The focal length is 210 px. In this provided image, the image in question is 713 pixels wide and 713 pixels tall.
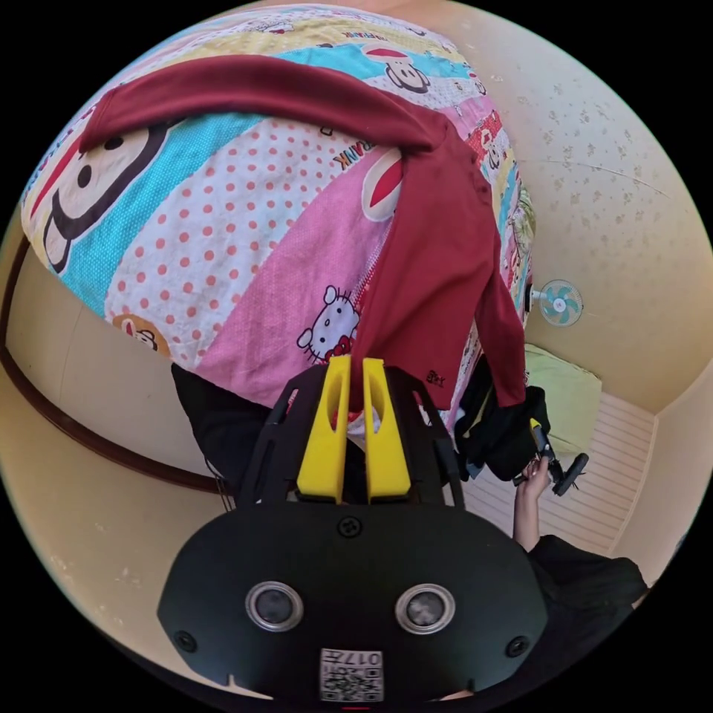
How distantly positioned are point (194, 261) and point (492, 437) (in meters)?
0.811

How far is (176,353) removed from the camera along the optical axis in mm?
151

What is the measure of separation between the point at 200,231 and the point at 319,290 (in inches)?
5.12

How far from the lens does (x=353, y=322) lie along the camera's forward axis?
251 millimetres

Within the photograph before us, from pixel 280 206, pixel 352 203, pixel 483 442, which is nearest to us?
pixel 280 206

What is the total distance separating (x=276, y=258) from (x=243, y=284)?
0.130ft

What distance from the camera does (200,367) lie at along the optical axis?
17.1 centimetres

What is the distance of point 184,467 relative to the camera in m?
0.653

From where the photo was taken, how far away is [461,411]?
692 mm

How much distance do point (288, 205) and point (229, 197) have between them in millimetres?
60

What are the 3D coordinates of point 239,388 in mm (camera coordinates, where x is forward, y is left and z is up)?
(209, 132, -27)

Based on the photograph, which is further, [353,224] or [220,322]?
[353,224]

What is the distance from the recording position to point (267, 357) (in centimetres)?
20.0

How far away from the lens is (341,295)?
0.231 m

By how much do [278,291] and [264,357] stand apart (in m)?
0.066

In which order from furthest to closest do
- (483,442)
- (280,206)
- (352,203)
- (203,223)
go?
(483,442) → (352,203) → (280,206) → (203,223)

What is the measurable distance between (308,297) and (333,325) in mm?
44

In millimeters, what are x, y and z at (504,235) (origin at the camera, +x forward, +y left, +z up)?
(647, -605, 535)

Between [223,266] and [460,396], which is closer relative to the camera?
[223,266]

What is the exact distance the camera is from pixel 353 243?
227 millimetres

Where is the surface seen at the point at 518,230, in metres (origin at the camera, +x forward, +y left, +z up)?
(0.765, -0.826, 0.692)

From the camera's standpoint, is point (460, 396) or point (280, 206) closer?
point (280, 206)

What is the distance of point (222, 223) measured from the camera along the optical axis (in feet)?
0.423
